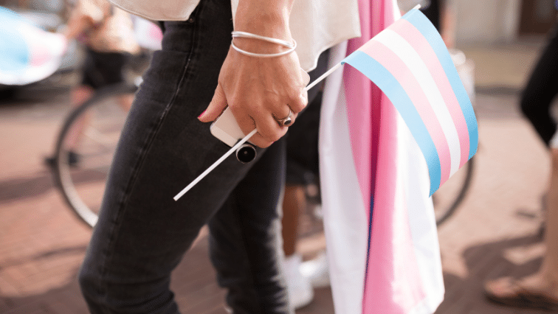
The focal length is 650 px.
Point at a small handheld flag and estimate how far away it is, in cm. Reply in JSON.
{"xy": [415, 94], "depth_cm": 71.1}
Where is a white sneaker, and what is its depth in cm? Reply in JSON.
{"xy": [297, 283], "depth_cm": 120.8}
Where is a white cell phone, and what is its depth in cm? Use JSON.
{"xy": [232, 135], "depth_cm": 66.3}
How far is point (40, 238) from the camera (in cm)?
150.0
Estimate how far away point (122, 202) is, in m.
0.695
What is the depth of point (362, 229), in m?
0.771
